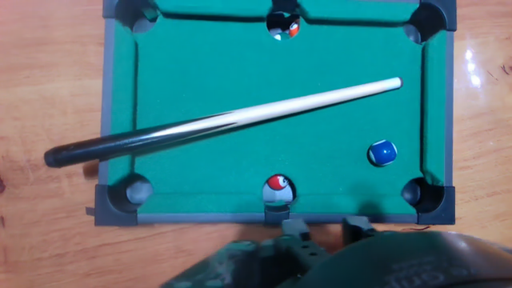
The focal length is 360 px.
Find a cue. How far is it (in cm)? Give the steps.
Pixel: (104, 148)
Endpoints: (45, 160), (399, 88)
Span in pixels = sqrt((399 - 45)**2 + (160 - 88)**2) = 361 px
True span ~ 34.3 cm
Distance = focal length * true span / span in pixels = 360 * 34.3 / 361 = 34.2 cm
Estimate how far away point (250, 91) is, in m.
0.37
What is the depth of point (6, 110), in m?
0.41
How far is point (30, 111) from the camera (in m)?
0.41
